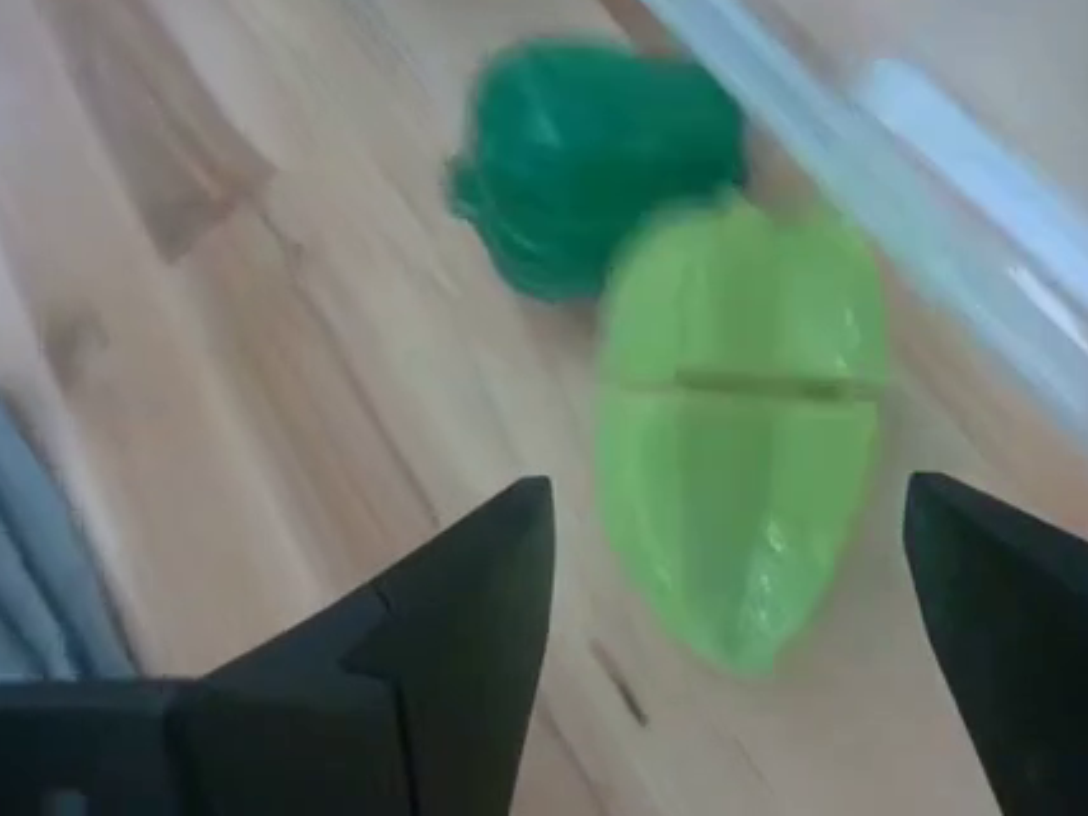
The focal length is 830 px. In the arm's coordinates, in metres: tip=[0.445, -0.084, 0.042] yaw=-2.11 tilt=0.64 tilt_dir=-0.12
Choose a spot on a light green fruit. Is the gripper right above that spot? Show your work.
Light green fruit: at (743, 359)
Where the gripper would land: (767, 509)
Error right in the image ≈ -0.003 m
Error up in the image ≈ 0.024 m
Image right, in the arm's axes = (cos(yaw), sin(yaw)) = (cos(-2.11), sin(-2.11)) = (-0.513, -0.858)
Image up, in the arm's axes = (-sin(yaw), cos(yaw)) = (0.858, -0.513)
Move = error right × image right + error up × image up = -0.003 × (-0.513, -0.858) + 0.024 × (0.858, -0.513) = (0.022, -0.010) m
Goal = tip + move = (0.445, -0.084) + (0.022, -0.010) = (0.467, -0.094) m
Distance to move = √(0.022² + (-0.010)²) = 0.024 m
Lined up (within 0.02 m)? 0.024 ≥ 0.02, so no
